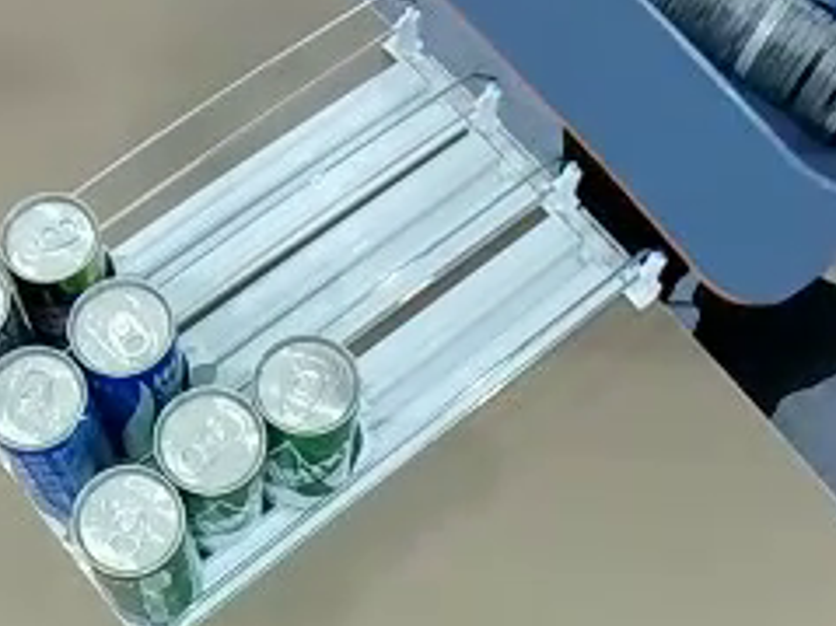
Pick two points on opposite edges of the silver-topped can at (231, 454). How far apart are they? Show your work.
True span: about 4.5 cm
Edge pixels: (176, 484), (262, 438)
Span in the image = sqrt((262 - 176)^2 + (484 - 438)^2) = 98 px
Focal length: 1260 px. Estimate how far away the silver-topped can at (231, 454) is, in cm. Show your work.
Depth = focal length * true span / span in the image = 1260 * 4.5 / 98 = 57.9 cm
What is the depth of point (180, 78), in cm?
80.2
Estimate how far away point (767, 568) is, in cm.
71.1
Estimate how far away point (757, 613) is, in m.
0.70
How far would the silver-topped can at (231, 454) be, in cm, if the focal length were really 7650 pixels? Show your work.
Depth = focal length * true span / span in the image = 7650 * 4.5 / 98 = 351.3 cm
